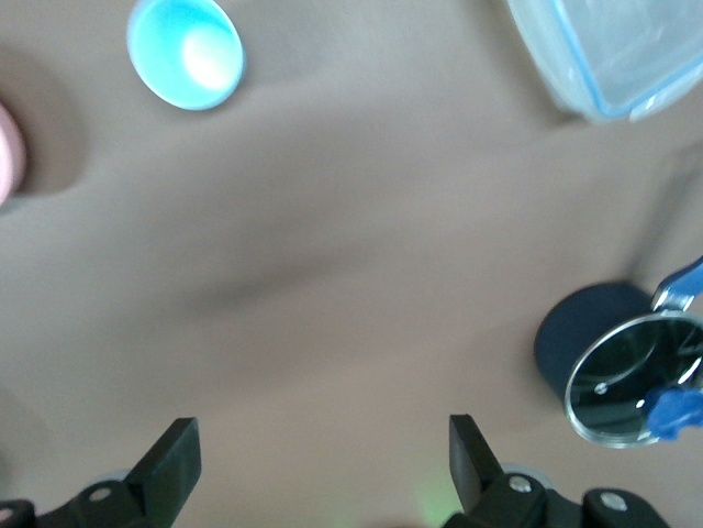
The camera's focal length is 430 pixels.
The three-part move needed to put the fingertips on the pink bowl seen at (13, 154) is 0.279 metres left, 0.131 metres up and 0.217 metres forward.
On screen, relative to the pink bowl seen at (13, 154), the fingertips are lower.
